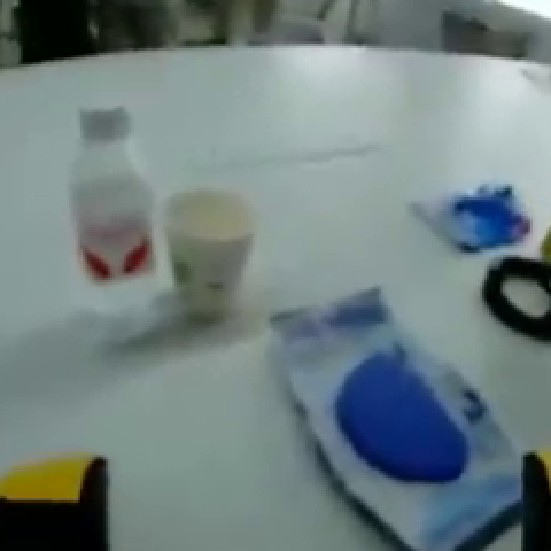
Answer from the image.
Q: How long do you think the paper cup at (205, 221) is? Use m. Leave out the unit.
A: 0.098
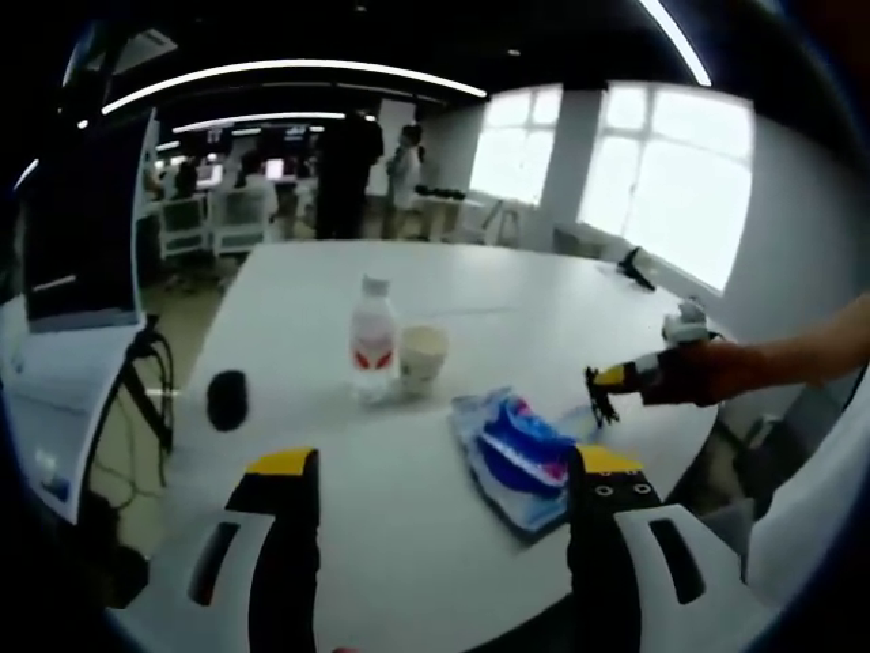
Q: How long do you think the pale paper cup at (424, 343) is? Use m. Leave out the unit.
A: 0.095
